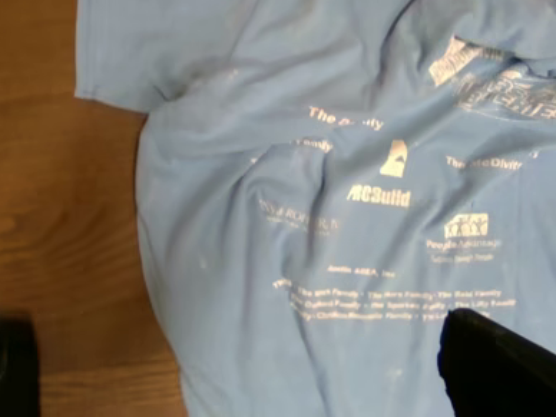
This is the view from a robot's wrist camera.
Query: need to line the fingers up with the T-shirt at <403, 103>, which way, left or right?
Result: Right!
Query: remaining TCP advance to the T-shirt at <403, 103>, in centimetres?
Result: 29.0 cm forward.
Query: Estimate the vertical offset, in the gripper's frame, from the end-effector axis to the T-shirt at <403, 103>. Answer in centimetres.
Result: 5.3 cm down.
